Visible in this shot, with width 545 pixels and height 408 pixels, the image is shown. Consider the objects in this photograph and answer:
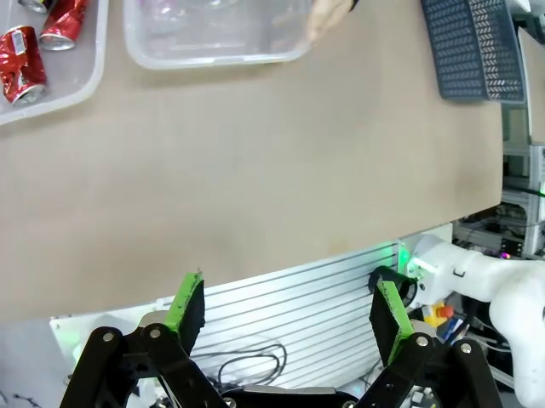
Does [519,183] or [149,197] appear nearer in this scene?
[149,197]

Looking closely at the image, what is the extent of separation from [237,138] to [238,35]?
15.3 cm

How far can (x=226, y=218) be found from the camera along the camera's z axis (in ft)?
1.41

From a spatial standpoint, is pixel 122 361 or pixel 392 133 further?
pixel 392 133

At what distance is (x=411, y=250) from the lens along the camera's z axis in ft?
2.52

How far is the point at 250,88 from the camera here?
41.1 centimetres

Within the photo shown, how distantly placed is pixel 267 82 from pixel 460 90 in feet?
1.28

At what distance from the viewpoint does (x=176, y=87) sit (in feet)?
1.23

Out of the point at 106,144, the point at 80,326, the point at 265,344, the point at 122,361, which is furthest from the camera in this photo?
the point at 265,344

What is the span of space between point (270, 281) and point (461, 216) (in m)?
0.48

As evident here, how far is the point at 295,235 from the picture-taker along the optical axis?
0.48 metres

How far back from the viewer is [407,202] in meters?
0.56

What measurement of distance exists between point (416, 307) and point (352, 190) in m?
0.52

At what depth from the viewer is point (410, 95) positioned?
524 millimetres

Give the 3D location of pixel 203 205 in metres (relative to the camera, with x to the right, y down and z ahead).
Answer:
(-0.094, -0.004, 0.415)

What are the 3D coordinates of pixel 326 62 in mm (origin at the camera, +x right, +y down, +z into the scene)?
(86, -232, 448)

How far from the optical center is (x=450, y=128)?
0.58m

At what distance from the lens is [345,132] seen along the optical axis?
0.48 m

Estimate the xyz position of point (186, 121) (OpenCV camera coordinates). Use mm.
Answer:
(-114, -114, 386)

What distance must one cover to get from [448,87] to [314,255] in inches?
17.14

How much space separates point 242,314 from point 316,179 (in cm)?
33.0

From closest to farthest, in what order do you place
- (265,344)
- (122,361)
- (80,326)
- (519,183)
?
(122,361) → (80,326) → (265,344) → (519,183)

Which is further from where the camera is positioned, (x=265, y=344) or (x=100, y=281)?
(x=265, y=344)
